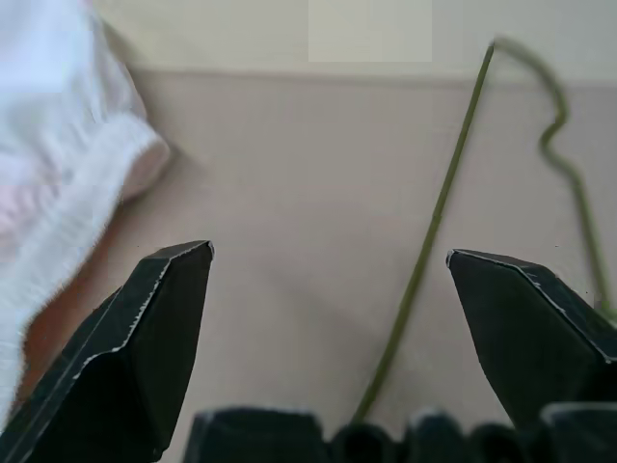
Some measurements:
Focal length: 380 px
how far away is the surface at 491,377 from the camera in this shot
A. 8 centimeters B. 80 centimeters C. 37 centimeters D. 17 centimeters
A.
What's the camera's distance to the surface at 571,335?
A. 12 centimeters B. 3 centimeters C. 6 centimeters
C.
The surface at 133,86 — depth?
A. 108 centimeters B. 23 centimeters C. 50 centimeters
B.
